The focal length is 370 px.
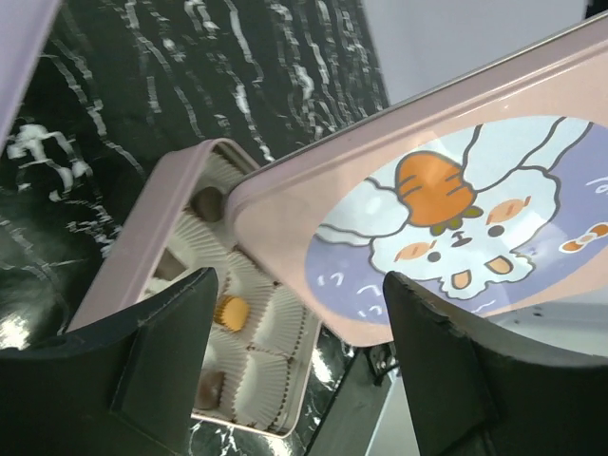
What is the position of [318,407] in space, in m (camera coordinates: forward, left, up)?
(0.437, -0.016, -0.208)

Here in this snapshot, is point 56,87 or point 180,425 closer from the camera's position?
point 180,425

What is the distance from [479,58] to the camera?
62.6 cm

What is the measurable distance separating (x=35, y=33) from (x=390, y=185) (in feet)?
0.739

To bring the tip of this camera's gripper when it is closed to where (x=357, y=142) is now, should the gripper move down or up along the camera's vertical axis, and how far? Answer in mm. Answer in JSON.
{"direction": "up", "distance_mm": 52}

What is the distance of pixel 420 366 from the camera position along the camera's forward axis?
0.351 feet

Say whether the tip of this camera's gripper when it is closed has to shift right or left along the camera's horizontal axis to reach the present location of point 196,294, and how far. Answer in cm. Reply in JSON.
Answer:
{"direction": "left", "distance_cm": 3.4}

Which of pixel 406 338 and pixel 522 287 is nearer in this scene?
pixel 406 338

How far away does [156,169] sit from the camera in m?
0.279

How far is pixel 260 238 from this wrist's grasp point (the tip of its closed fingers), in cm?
2.7

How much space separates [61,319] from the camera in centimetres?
22.2

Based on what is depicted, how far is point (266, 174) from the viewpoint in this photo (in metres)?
0.150

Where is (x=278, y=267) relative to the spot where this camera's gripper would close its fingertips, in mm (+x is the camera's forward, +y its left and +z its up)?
(28, 11, 2)

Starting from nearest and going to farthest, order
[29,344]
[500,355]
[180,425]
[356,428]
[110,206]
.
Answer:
[500,355] → [180,425] → [29,344] → [110,206] → [356,428]

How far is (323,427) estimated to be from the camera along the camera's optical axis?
1.439 ft

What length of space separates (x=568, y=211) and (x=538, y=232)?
0.016m

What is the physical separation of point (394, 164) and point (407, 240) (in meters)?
0.047

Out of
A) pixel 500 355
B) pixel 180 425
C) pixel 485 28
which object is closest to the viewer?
pixel 500 355

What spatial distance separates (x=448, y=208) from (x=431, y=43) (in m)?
0.597

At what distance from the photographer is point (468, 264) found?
198mm

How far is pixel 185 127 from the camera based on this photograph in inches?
12.04

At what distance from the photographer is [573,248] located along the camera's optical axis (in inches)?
7.57

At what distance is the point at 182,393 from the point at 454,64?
703mm

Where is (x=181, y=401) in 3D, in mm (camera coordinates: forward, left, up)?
(110, 37, -51)

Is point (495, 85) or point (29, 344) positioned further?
point (29, 344)

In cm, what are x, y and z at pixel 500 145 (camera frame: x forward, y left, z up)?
(14.2, -7.5, 3.3)

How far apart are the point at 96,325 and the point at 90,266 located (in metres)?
0.175
